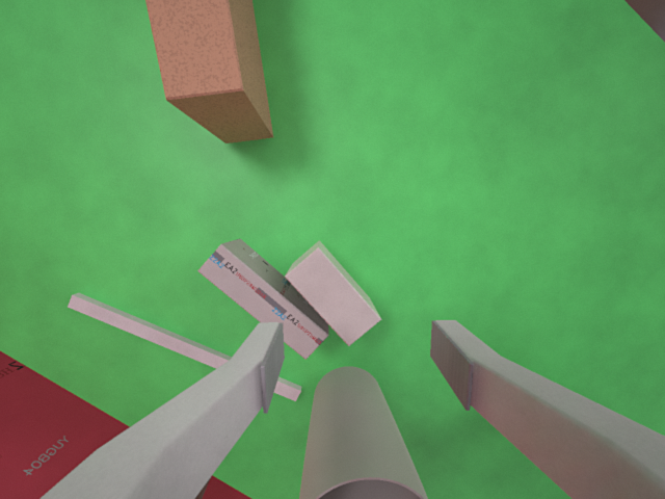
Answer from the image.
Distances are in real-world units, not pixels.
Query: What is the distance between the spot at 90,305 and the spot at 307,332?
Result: Roughly 17.2 cm
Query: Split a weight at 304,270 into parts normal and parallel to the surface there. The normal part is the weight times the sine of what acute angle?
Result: Roughly 90 degrees
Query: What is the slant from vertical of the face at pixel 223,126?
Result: Roughly 0 degrees
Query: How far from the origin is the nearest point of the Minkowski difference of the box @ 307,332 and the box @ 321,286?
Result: Roughly 0.7 cm
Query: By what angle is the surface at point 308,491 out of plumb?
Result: Roughly 3 degrees
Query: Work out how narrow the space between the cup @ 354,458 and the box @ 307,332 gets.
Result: Roughly 3.5 cm
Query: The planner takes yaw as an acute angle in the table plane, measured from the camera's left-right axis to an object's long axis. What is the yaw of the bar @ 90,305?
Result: Roughly 26 degrees
